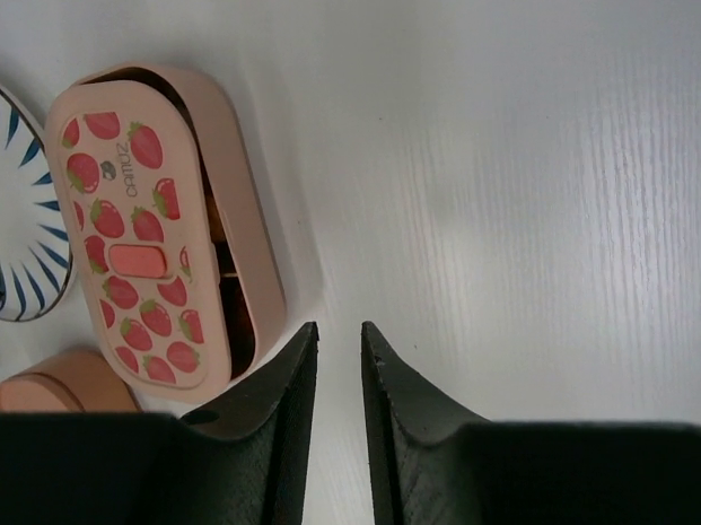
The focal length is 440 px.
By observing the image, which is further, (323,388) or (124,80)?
(323,388)

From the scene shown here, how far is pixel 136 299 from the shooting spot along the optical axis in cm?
25.7

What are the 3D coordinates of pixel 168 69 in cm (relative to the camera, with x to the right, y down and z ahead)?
(-9.4, -10.0, 22.7)

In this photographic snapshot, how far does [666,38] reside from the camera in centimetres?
18.3

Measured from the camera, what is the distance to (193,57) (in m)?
0.256

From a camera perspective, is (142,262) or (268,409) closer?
(268,409)

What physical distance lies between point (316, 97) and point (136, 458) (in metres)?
0.232

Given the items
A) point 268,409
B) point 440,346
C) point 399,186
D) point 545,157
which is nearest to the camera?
point 268,409

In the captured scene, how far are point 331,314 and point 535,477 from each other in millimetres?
251

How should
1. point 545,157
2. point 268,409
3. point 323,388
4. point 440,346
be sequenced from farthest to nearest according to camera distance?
point 323,388
point 440,346
point 545,157
point 268,409

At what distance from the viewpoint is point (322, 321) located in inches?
11.20

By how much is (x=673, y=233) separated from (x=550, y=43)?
10.4 cm

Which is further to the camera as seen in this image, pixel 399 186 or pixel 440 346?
pixel 440 346

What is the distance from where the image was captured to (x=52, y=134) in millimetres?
239

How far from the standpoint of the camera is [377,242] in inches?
10.03

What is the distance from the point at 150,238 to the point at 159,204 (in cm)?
2.2

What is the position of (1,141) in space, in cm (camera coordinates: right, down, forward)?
(-25.5, -8.8, 31.9)

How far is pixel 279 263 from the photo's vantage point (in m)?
0.281

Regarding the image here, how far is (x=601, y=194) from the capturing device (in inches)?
8.23

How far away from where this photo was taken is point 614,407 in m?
0.239

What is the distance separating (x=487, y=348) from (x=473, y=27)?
16.6 cm

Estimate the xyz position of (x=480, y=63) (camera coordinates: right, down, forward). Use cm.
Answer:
(6.1, -9.4, 20.8)

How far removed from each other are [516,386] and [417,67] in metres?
0.183
